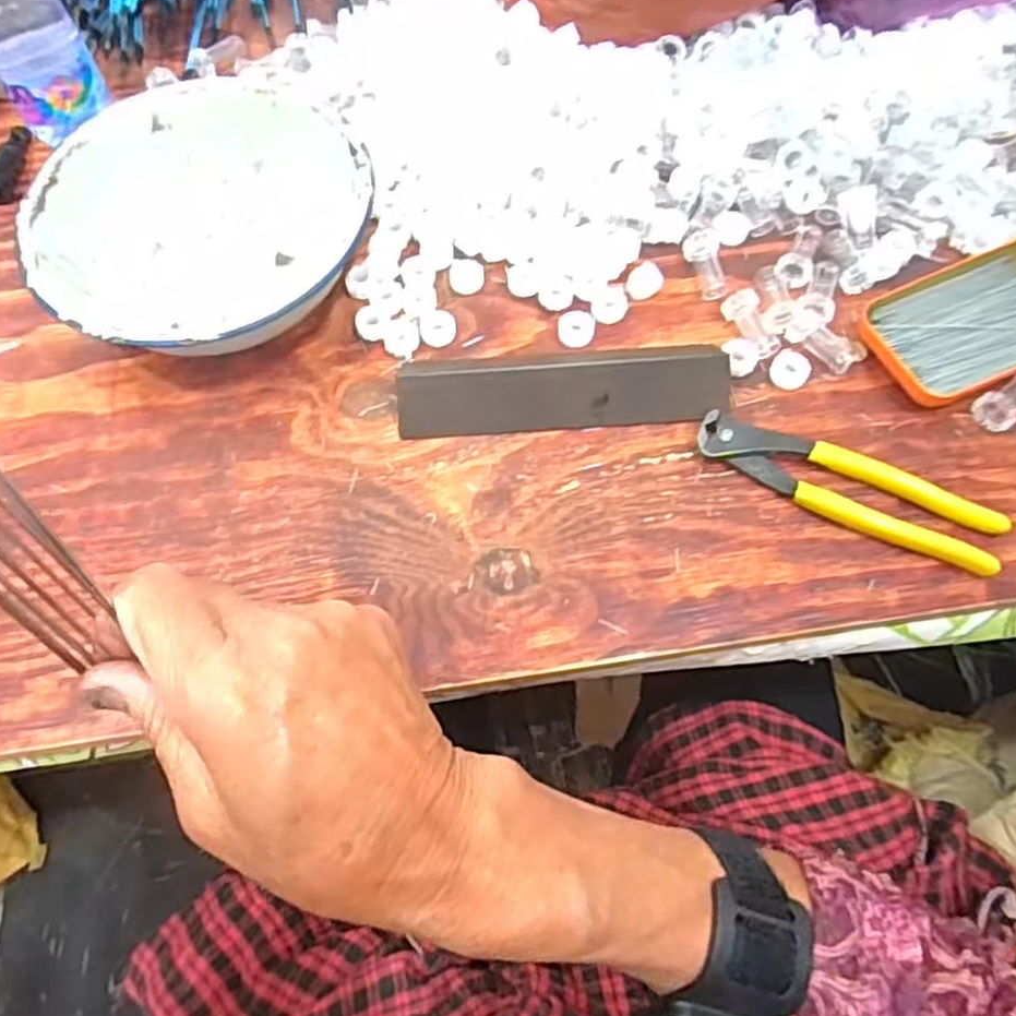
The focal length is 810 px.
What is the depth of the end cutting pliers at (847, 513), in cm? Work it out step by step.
Edges: (699, 424), (1003, 535)
Physical size across the line of sight ~ 17.9 cm
Size in pixels = sqrt((1003 - 699)**2 + (535 - 424)**2) = 324 px
Distance from the camera = focal length * physical size / size in pixels = 810 * 17.9 / 324 = 44.7 cm
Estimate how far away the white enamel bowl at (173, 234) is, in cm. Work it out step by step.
Edges: (16, 212), (372, 212)
Physical size across the line of sight ~ 23.0 cm
Size in pixels = 372 - 16 = 356 px
Distance from the camera = focal length * physical size / size in pixels = 810 * 23.0 / 356 = 52.3 cm
